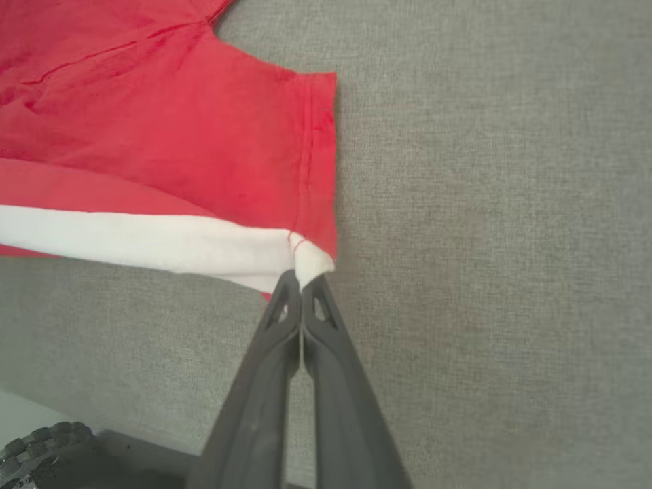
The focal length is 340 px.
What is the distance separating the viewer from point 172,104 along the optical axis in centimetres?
22.1

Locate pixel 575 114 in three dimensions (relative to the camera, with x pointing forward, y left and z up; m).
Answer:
(0.169, -0.123, 0.064)

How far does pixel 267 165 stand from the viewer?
0.192 meters

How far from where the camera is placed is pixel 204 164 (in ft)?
0.670

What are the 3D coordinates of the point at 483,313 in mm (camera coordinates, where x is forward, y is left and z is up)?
(156, -74, -32)

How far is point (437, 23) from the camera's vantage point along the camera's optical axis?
19.9 centimetres

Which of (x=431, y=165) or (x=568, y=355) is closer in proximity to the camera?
(x=568, y=355)

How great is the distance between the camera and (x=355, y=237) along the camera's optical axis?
0.176 meters

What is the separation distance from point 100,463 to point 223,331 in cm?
11.7

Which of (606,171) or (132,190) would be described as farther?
(132,190)

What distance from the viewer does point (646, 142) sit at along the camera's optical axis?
0.520 feet

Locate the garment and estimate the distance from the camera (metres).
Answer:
(150, 128), 0.219 metres

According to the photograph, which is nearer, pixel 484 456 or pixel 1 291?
pixel 484 456

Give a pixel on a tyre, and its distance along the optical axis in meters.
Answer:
(35, 454), 0.168 meters

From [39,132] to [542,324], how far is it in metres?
0.336

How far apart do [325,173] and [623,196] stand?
0.466 feet

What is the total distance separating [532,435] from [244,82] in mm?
241

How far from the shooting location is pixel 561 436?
5.43 inches

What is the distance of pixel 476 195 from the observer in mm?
168
